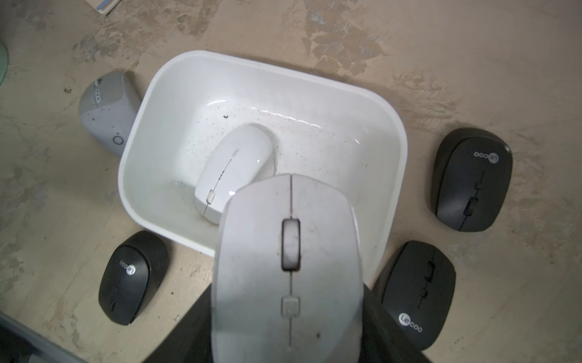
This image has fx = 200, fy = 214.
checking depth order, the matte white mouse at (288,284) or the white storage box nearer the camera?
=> the matte white mouse
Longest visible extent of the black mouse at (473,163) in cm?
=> 9.5 cm
